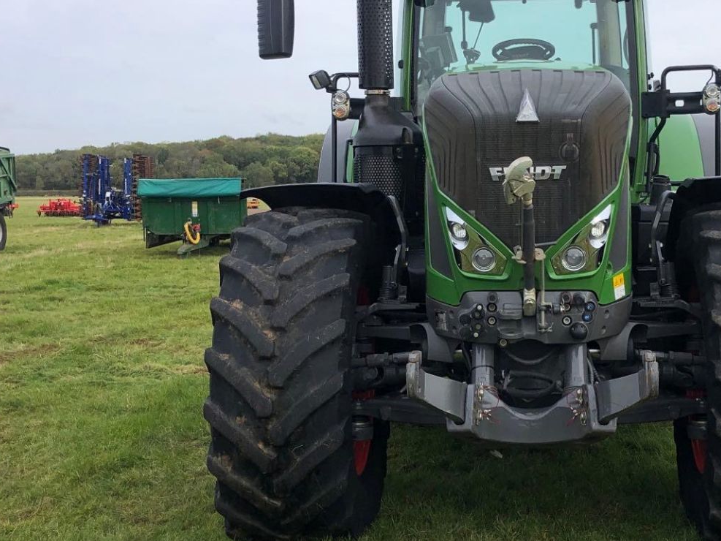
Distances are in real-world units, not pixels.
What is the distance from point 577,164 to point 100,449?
3.68 metres

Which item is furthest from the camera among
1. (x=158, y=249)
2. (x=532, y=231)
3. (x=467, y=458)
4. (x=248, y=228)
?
(x=158, y=249)

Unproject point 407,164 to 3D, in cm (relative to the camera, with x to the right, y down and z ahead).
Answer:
(24, -54, 486)

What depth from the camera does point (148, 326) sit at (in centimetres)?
1123

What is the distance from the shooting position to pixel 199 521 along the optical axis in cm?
468

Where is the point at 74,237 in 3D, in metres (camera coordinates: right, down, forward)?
(-7.45, -0.88, 26.36)

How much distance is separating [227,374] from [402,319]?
1.05 metres

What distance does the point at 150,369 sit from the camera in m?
8.72

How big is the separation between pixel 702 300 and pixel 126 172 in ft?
97.3

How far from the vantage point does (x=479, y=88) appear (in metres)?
3.92

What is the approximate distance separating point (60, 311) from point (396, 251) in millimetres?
8646

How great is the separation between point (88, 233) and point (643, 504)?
81.5ft

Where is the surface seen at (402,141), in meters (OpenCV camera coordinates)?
(0.22, -0.65, 4.80)

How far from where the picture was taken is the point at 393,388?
4447 millimetres

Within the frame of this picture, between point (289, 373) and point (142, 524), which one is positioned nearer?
point (289, 373)

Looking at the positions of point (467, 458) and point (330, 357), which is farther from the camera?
point (467, 458)

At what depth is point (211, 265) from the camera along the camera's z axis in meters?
18.5

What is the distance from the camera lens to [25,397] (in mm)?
7751

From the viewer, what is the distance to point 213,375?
159 inches

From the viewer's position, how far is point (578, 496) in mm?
4734

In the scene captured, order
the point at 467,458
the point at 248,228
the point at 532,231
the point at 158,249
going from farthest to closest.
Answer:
the point at 158,249, the point at 467,458, the point at 248,228, the point at 532,231

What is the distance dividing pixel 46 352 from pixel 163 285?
549 centimetres

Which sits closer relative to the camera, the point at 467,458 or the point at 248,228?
the point at 248,228
